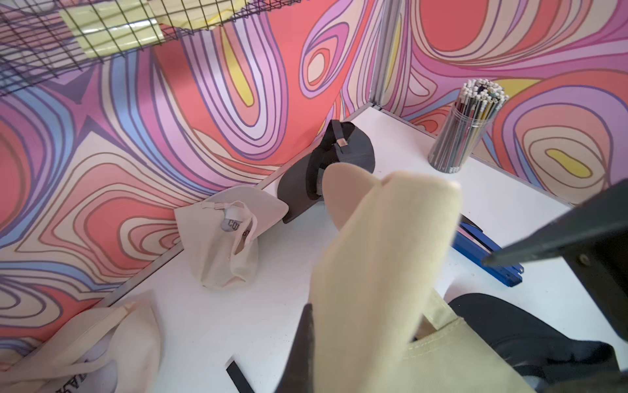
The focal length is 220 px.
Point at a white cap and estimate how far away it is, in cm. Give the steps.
Location: (220, 245)
Endpoints: (187, 255), (277, 221)
Span in the image = sqrt((277 - 187)**2 + (255 - 221)**2) = 96 px
Real span ~ 18.7 cm
Distance from the camera = focal length * real span / span in the image = 220 * 18.7 / 96 = 42.9 cm
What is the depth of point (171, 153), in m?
0.395
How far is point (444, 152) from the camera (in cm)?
53.6
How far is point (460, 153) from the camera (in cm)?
51.7
